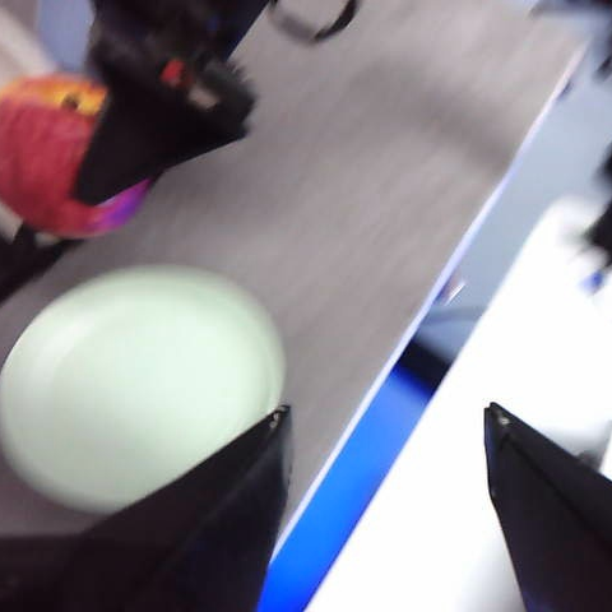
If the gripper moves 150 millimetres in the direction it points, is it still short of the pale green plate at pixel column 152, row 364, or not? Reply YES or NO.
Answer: YES
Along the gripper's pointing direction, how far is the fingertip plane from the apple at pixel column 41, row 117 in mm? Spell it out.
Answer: one hundred fifty millimetres
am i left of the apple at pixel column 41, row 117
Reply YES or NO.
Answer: NO
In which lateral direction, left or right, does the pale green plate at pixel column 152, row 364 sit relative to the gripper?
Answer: left
